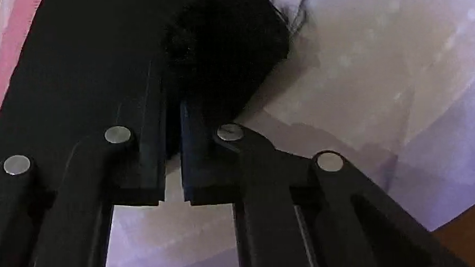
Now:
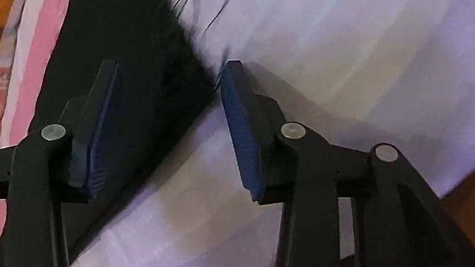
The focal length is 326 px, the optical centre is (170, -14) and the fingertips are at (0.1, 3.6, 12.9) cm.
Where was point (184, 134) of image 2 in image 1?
[253, 97]
